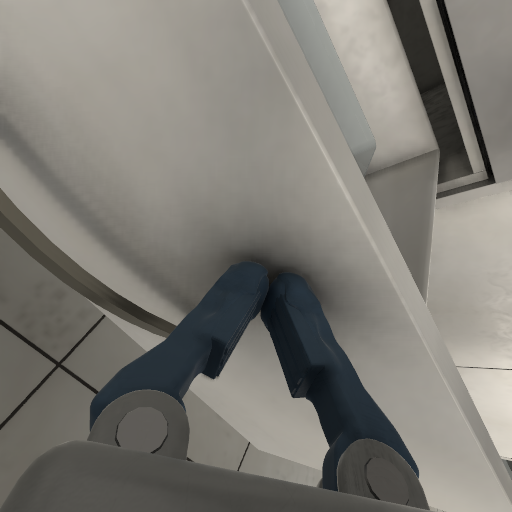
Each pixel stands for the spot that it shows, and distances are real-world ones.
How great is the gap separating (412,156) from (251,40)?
1.982 ft

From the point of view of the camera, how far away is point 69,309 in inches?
21.86

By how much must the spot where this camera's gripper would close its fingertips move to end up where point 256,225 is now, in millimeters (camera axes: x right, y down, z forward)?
(-3, -24, -15)

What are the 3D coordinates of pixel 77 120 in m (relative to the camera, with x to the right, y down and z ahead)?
(-0.064, -0.049, 0.110)

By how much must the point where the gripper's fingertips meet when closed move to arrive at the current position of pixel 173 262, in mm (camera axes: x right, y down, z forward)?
(-43, -10, 26)

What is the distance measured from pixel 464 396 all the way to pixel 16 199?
9.89 inches

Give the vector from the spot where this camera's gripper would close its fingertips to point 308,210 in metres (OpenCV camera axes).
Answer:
(0.012, -0.027, -0.029)

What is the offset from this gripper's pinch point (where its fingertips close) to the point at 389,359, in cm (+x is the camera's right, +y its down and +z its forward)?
(5.2, 3.0, 0.5)

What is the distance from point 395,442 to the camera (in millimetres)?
73

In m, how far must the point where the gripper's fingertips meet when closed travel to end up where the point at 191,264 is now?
0.040

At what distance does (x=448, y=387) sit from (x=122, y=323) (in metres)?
0.221

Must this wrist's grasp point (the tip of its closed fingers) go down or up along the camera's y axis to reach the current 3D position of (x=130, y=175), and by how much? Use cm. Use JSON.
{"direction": "up", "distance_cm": 4.4}

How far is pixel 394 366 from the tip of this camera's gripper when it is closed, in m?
0.064

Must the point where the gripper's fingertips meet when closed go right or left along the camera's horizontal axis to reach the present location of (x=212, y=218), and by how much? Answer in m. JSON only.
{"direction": "left", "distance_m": 0.020}

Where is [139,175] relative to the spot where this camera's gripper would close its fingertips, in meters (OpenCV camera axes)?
(-0.048, -0.043, -0.006)

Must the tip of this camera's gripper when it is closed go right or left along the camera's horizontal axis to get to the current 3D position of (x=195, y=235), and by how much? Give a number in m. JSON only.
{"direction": "left", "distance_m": 0.029}

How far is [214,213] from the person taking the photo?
0.369 ft

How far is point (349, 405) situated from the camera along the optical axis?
7.8 centimetres

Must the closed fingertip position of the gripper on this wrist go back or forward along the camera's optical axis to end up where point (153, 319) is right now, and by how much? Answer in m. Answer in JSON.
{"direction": "forward", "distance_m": 0.020}

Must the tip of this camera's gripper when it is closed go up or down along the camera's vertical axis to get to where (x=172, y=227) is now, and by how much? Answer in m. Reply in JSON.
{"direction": "up", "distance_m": 0.025}
